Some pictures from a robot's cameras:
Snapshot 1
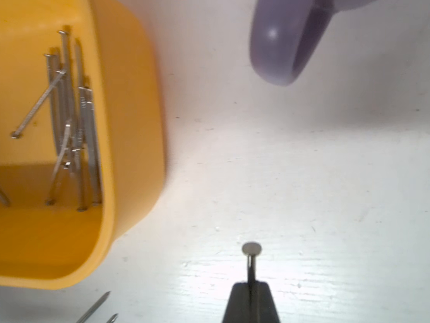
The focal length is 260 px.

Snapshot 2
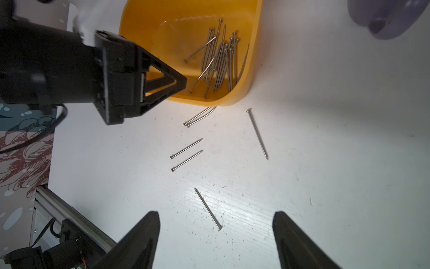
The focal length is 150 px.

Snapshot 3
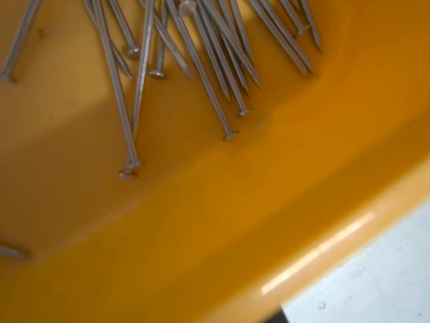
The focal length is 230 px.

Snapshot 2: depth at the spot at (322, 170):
193 mm
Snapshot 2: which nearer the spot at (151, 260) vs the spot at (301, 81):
the spot at (151, 260)
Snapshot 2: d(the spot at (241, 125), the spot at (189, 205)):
164 mm
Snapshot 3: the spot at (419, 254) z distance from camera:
107 mm
